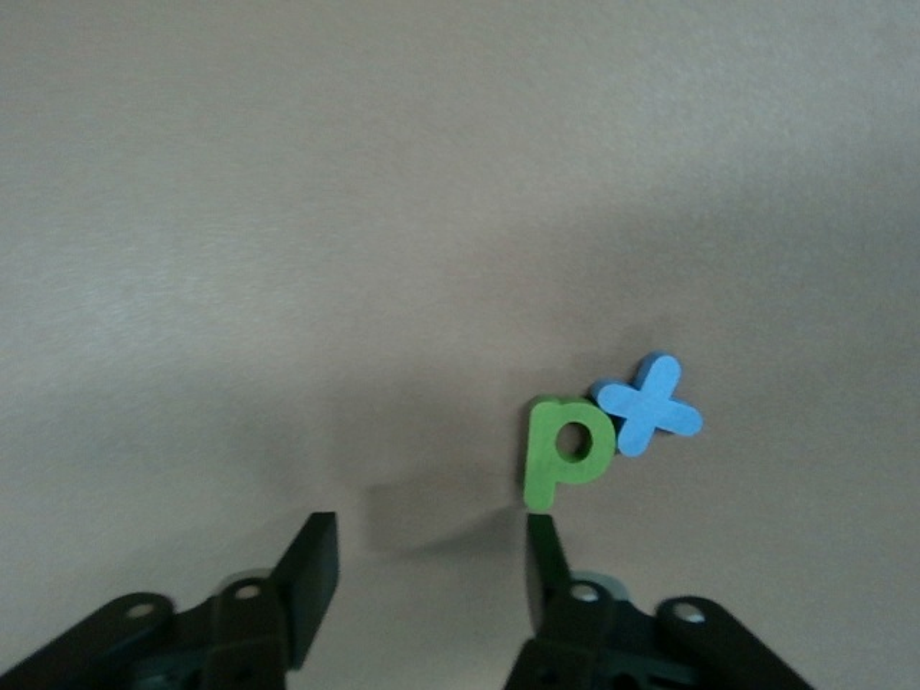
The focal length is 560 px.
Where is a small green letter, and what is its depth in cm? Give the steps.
Location: (551, 466)
Edge pixels: (526, 452), (612, 456)
Size in pixels = √((612 - 526)² + (456 - 452)²) = 86 px
Actual size ≈ 2.4 cm
Depth = focal length × actual size / size in pixels = 560 × 2.4 / 86 = 15.6 cm
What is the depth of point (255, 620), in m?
0.104
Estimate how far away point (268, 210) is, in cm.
15.6
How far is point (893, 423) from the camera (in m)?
0.158
